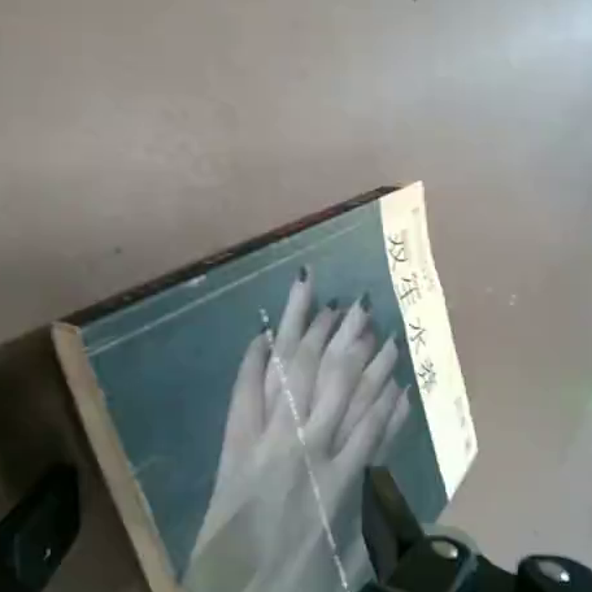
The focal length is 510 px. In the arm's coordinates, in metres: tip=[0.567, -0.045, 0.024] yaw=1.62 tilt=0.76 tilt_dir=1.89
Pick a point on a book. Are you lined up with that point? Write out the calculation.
Book: pixel (240, 383)
Where the gripper would land, going straight down: (223, 475)
Offset right in the picture ≈ 0.004 m
Offset up in the picture ≈ 0.028 m
Picture right, in the arm's axes = (cos(yaw), sin(yaw)) = (cos(1.62), sin(1.62)) = (-0.049, 0.999)
Picture up, in the arm's axes = (-sin(yaw), cos(yaw)) = (-0.999, -0.049)
Move = offset right × picture right + offset up × picture up = 0.004 × (-0.049, 0.999) + 0.028 × (-0.999, -0.049) = (-0.028, 0.003) m
Goal = tip + move = (0.567, -0.045) + (-0.028, 0.003) = (0.539, -0.042) m
Length of the move = √((-0.028)² + 0.003²) = 0.028 m
Lined up (within 0.02 m)? 0.028 ≥ 0.02, so no
